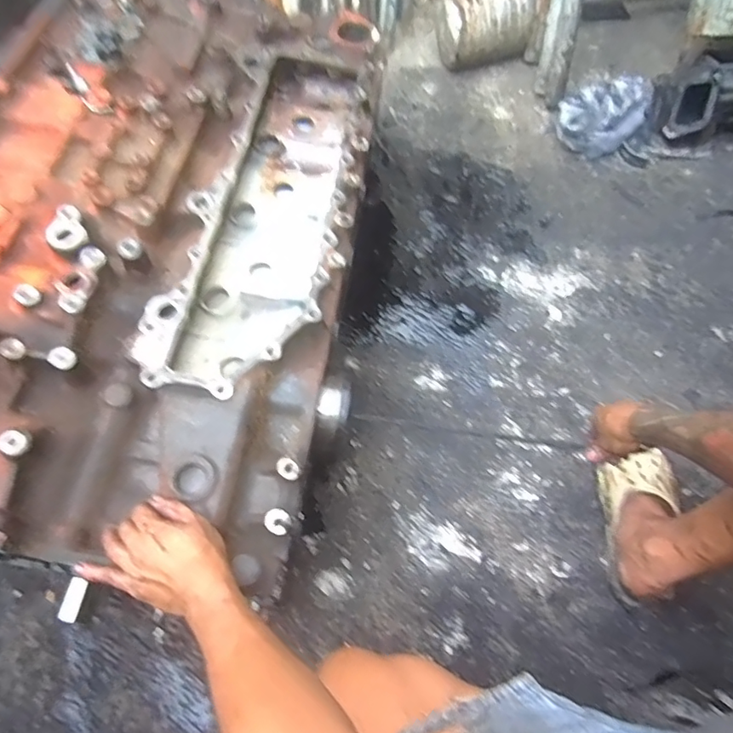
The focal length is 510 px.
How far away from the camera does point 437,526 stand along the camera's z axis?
2.595ft

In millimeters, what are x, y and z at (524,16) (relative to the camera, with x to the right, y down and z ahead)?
(361, -796, 1208)

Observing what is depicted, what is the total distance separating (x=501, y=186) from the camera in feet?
3.726

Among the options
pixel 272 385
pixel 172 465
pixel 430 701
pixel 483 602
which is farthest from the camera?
pixel 483 602

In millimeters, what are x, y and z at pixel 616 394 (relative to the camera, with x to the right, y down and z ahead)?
(425, 49, 875)

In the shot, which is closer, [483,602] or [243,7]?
[483,602]

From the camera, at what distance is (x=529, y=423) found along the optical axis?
34.06 inches

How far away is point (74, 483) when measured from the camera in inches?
21.77

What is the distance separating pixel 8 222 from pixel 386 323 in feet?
1.965

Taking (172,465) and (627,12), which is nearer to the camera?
(172,465)

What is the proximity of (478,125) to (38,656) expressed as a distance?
132.8cm

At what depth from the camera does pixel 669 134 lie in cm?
109.4

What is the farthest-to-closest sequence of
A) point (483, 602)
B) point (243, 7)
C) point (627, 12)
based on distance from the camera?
1. point (627, 12)
2. point (243, 7)
3. point (483, 602)

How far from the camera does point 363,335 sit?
97.0cm

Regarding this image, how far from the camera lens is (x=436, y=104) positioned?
1.273 m

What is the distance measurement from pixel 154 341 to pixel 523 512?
0.591m

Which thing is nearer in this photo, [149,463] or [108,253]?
[149,463]

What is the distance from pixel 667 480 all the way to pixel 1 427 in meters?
0.857

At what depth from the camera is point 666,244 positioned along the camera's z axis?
1005mm

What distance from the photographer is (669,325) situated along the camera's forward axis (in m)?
0.916

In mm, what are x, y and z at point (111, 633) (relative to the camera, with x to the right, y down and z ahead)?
(-378, 398, 743)

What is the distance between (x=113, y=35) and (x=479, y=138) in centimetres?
76.2

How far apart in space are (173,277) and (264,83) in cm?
39.1
